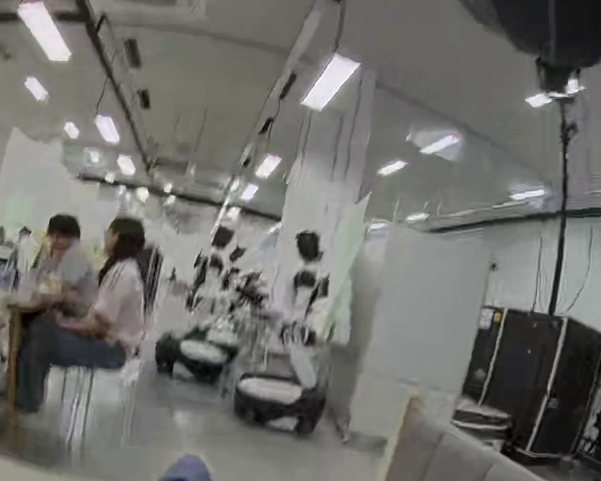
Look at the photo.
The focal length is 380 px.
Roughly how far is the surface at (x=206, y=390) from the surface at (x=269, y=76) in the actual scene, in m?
Roughly 5.43 metres in a straight line.
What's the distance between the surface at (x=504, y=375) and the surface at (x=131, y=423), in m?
Just about 3.69 metres.
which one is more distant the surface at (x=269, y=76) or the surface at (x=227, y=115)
The surface at (x=227, y=115), by depth.
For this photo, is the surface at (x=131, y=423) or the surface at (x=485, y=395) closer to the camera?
The surface at (x=131, y=423), by the look of it.
